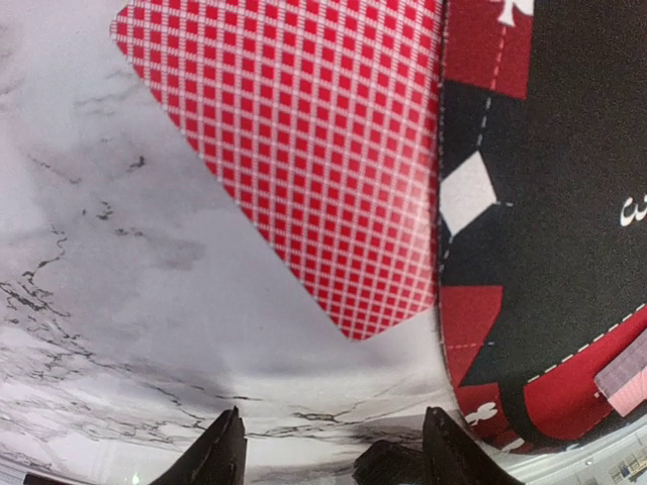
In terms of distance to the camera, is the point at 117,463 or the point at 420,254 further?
the point at 117,463

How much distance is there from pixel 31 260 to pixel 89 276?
18 millimetres

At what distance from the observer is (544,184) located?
0.062 meters

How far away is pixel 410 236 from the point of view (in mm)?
69

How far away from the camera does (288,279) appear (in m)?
0.072

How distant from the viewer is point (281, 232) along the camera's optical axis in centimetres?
6.6

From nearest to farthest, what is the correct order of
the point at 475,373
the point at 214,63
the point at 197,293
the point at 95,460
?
the point at 214,63
the point at 197,293
the point at 475,373
the point at 95,460

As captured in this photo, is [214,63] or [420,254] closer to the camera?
[214,63]

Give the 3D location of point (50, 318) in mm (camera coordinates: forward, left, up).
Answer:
(72, 78, -19)

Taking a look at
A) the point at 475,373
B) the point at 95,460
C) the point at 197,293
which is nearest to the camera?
the point at 197,293

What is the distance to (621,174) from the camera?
6.3cm

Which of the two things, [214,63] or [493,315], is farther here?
[493,315]

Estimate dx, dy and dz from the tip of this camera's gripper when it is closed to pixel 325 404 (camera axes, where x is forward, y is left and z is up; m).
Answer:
(0.006, 0.003, 0.005)

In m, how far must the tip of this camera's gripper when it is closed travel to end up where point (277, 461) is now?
0.050

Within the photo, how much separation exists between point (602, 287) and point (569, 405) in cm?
8.6

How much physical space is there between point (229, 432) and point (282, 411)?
22mm

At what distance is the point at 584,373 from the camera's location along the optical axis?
0.112 m

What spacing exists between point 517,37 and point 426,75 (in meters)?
0.019

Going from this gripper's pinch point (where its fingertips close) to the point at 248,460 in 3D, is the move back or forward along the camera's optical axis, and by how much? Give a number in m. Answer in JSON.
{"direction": "forward", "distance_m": 0.026}

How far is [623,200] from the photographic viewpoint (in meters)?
0.067

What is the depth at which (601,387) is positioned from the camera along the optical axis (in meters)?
0.111

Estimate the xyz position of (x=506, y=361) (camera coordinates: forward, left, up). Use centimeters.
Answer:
(9.5, -5.6, -3.6)

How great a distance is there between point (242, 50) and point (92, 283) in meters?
0.062

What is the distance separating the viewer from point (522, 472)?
0.192 metres

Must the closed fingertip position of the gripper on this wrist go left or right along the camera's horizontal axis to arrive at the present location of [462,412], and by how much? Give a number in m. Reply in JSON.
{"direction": "right", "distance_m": 0.047}

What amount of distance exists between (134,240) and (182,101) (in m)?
0.031

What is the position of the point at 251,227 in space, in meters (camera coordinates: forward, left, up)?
(0.064, 0.015, 0.004)
